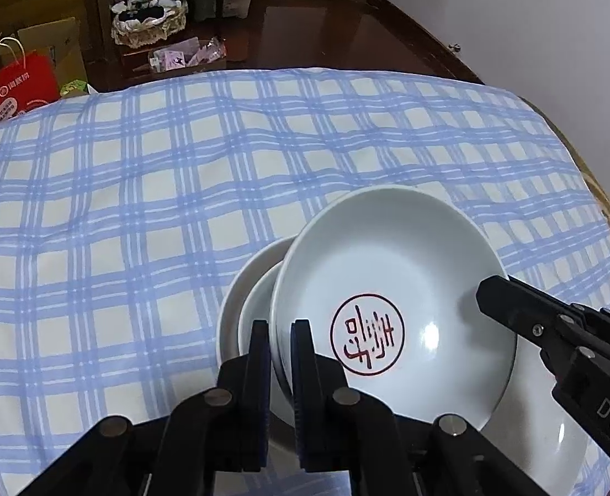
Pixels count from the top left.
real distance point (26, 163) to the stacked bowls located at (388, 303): 344mm
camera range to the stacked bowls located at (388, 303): 167mm
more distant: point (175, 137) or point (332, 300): point (175, 137)
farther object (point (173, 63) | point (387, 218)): point (173, 63)
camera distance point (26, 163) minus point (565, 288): -48mm
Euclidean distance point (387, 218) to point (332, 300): 46mm
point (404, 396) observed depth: 153mm
